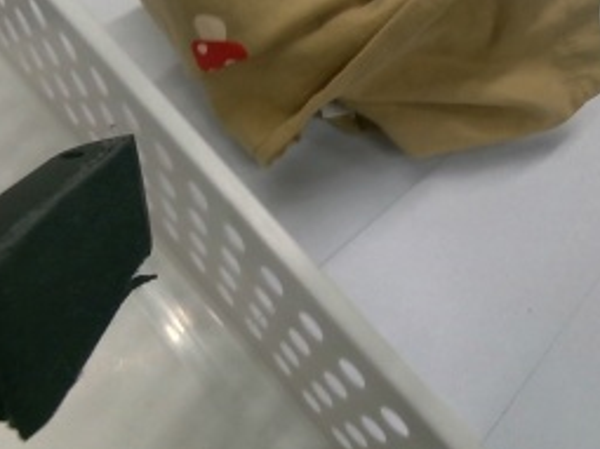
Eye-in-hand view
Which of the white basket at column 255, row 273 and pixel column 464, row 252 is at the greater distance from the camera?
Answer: pixel column 464, row 252
